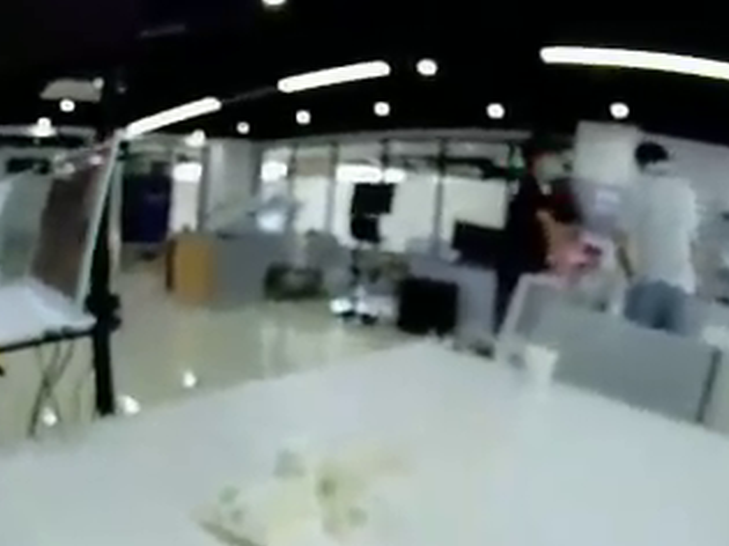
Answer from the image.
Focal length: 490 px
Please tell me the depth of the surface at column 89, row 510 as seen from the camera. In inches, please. 16.0
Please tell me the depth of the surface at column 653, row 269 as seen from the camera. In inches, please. 82.8
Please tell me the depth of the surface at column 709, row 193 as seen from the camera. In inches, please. 154.9
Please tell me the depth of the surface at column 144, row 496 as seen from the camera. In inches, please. 17.8
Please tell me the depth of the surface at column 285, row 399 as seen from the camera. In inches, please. 31.4
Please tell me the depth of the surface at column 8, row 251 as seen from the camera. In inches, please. 180.7
